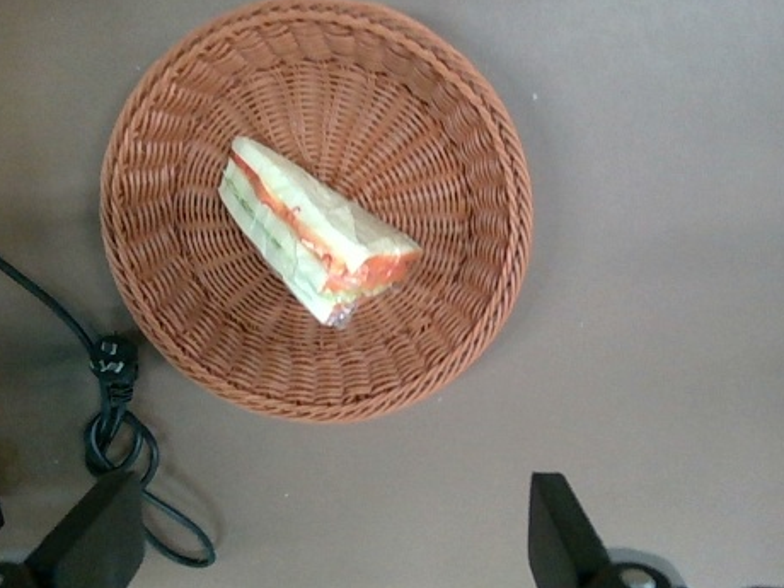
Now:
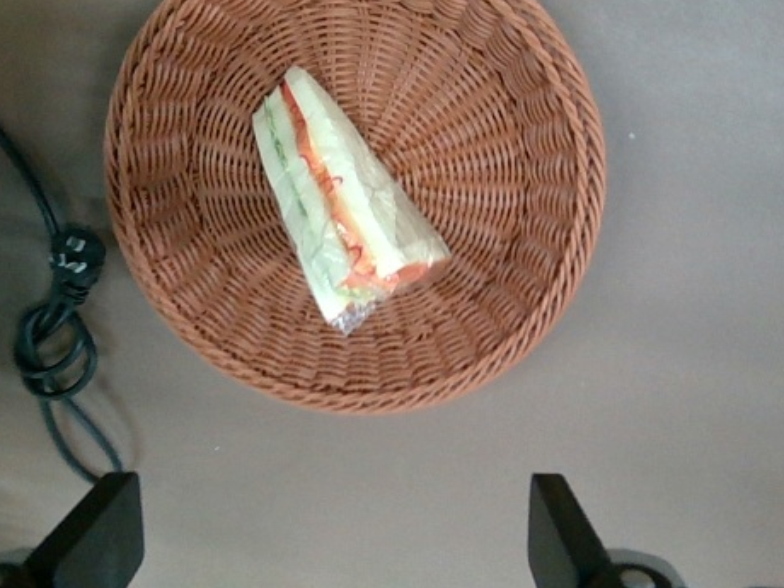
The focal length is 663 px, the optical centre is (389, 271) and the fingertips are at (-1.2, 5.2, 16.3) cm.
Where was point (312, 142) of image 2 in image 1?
[267, 188]
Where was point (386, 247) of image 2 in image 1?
[349, 246]
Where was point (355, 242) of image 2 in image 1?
[324, 252]
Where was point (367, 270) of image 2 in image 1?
[341, 270]
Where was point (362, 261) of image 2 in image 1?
[334, 264]
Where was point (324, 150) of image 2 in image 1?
[278, 190]
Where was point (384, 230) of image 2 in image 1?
[344, 234]
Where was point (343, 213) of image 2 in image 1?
[307, 233]
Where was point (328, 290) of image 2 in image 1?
[314, 297]
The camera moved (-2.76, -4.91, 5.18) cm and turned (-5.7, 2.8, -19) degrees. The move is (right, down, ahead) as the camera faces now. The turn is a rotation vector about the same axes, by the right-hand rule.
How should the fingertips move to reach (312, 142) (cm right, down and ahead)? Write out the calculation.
In image 1: (267, 188)
Lens distortion: small
Without the rotation = (267, 188) rotated by (5.7, -2.8, 19) degrees = (277, 78)
Shift in y = 78 - 142 = -64 px
Pixels from centre = 78 - 271 = -193 px
Depth = (focal length * move down - pixels from centre * move ahead) / shift = (663 * (-4.91) - (-193) * 5.18) / (-64) = (-3255.33 - (-999.74)) / (-64) = -2255.59 / (-64) = 35.2 cm
Right of the camera = (x - centre x) * depth / focal length = (312 - 389) * 35.2 / 663 = -4.1 cm
Down from the camera = (y - centre y) * depth / focal length = (142 - 271) * 35.2 / 663 = -6.8 cm
From the fingertips = (right, down, depth) - fingertips = (-4.1, -6.8, 35.2) - (-1.2, 5.2, 16.3) = (-2.9, -12.0, 18.9) cm
Between the fingers? no
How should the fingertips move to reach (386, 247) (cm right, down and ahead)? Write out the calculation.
In image 1: (349, 246)
Lens distortion: small
Without the rotation = (349, 246) rotated by (5.7, -2.8, 19) degrees = (338, 163)
Shift in y = 163 - 247 = -84 px
Pixels from centre = 163 - 271 = -108 px
Depth = (focal length * move down - pixels from centre * move ahead) / shift = (663 * (-4.91) - (-108) * 5.18) / (-84) = (-3255.33 - (-559.44)) / (-84) = -2695.89 / (-84) = 32.1 cm
Right of the camera = (x - centre x) * depth / focal length = (386 - 389) * 32.1 / 663 = -0.1 cm
Down from the camera = (y - centre y) * depth / focal length = (247 - 271) * 32.1 / 663 = -1.2 cm
From the fingertips = (right, down, depth) - fingertips = (-0.1, -1.2, 32.1) - (-1.2, 5.2, 16.3) = (1.1, -6.4, 15.8) cm
Between the fingers? no
